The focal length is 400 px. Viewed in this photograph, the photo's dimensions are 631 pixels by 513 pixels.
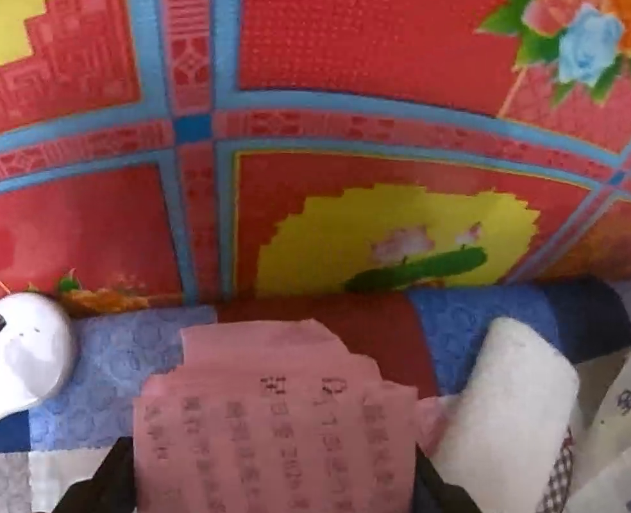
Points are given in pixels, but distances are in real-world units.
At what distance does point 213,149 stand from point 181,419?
0.061m

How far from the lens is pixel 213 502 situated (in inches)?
3.12

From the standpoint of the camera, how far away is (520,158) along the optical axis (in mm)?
86

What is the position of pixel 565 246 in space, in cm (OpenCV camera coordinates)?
(9.3, -0.9, 12.6)

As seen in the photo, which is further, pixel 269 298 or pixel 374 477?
pixel 269 298

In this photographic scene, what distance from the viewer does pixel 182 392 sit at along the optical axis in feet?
0.285

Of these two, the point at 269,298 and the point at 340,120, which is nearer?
the point at 340,120

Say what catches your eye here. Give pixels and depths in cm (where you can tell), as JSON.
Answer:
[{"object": "white plastic spoon", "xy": [31, 358]}, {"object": "pink printed paper slip", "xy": [274, 415], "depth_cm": 8.6}, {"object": "folded white tissue", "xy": [504, 408], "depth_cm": 9.6}]

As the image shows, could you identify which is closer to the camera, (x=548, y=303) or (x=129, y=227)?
(x=129, y=227)

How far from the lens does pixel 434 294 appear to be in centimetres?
12.8

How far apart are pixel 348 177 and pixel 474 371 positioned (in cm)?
7.0

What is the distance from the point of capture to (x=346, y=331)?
114 mm

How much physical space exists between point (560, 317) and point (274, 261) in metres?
0.116

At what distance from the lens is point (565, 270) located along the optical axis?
142mm

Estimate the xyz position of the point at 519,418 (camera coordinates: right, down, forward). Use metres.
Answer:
(0.059, 0.042, 0.094)

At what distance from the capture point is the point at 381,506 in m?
0.083

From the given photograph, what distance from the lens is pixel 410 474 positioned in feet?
0.282

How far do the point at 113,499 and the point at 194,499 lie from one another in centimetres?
2.1
